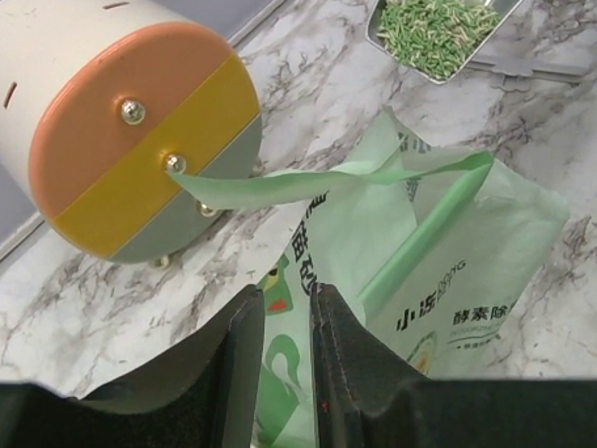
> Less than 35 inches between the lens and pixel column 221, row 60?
Yes.
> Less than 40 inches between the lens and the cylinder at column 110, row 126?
Yes.
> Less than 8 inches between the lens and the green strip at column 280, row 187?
No.
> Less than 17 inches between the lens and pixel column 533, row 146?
No.
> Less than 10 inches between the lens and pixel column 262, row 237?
No.
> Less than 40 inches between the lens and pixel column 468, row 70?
Yes.
